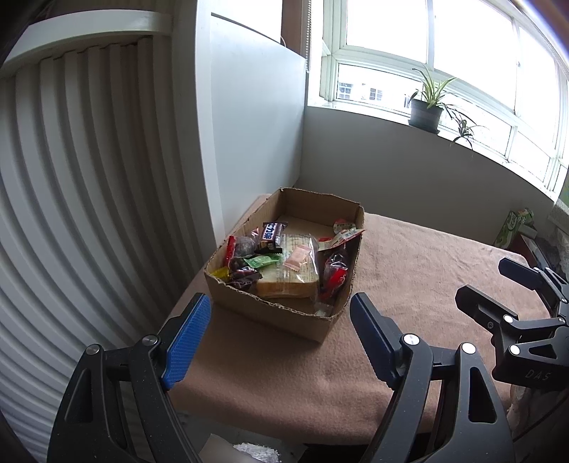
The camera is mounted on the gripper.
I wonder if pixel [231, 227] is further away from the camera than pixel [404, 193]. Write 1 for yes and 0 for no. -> 0
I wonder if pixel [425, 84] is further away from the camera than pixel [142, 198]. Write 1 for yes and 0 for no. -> 1
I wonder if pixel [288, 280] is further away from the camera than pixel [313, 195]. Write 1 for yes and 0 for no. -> 0
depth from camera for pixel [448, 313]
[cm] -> approx. 26.0cm
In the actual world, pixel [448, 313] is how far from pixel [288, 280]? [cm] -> approx. 27.0cm
